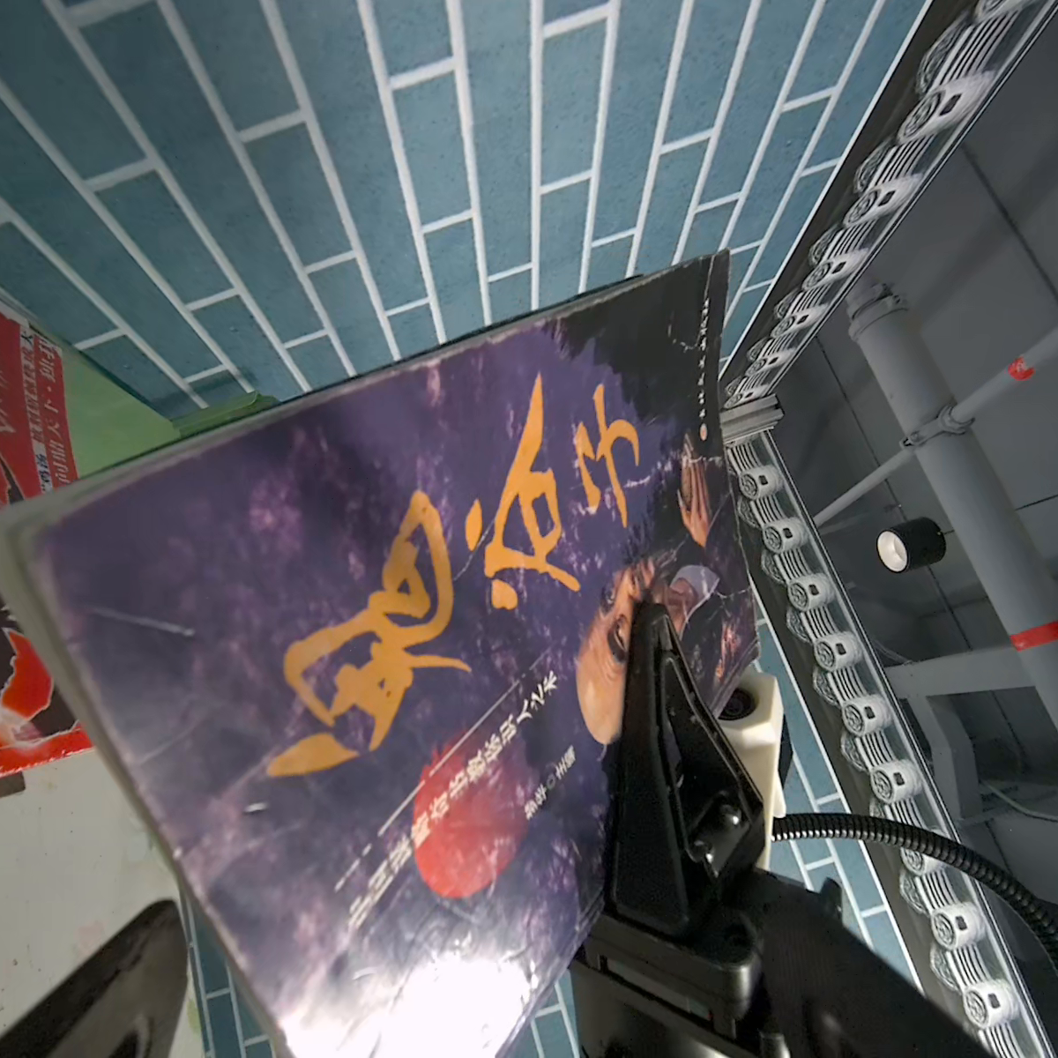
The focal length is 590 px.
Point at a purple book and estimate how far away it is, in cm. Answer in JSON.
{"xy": [329, 604], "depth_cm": 9.4}
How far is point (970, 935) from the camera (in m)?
0.694
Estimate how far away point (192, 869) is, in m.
0.078
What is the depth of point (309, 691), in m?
0.092
